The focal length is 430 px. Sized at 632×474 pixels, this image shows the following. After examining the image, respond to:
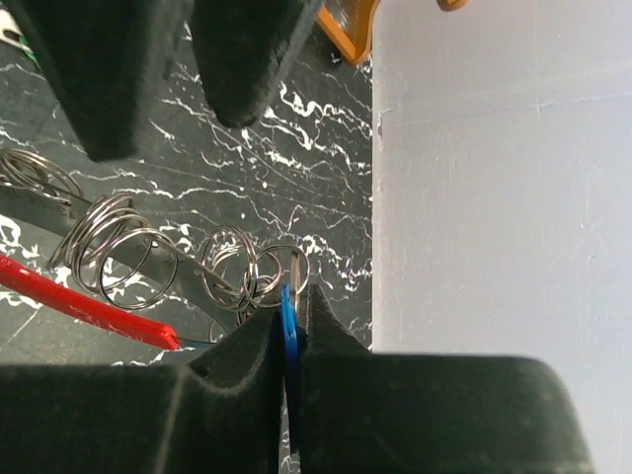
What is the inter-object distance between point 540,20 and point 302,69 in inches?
13.32

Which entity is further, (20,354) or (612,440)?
(612,440)

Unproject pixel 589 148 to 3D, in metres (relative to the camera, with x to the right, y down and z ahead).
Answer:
(0.345, -0.112, 0.535)

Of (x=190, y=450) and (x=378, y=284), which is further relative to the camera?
(x=378, y=284)

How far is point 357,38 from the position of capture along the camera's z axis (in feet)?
1.932

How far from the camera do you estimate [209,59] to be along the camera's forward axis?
11.0cm

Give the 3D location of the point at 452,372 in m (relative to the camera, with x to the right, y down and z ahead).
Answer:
(0.011, 0.011, 0.033)

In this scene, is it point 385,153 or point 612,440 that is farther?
point 385,153

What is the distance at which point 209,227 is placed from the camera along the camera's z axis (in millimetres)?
389

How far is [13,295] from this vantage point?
0.257 meters

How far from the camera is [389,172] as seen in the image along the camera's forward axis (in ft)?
2.232

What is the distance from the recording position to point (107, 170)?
0.309m

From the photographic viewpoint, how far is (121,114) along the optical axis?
0.075 metres

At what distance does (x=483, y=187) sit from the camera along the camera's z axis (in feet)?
1.979

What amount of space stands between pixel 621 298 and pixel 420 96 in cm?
38.9

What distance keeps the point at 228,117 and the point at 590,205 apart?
0.555 m

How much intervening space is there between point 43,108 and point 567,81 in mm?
588
